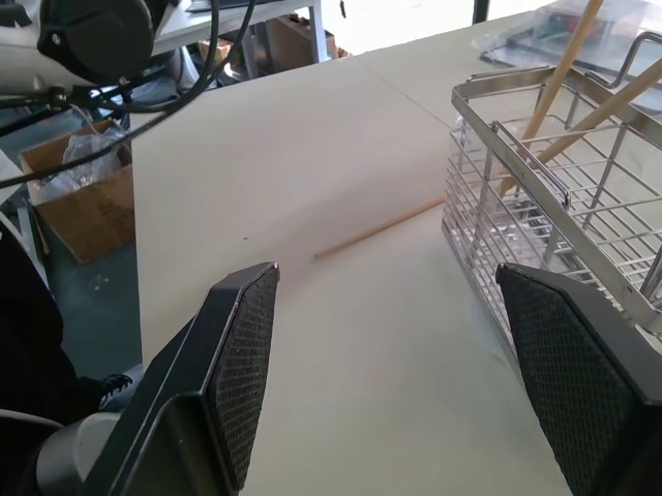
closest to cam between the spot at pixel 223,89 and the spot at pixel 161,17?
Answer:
the spot at pixel 161,17
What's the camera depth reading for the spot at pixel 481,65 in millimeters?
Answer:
656 millimeters
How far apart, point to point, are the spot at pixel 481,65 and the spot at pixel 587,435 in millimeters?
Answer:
707 millimeters
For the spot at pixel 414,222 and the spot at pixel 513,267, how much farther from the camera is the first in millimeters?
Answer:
301 millimeters
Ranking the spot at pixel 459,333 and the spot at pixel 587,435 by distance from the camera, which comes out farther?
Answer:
the spot at pixel 459,333
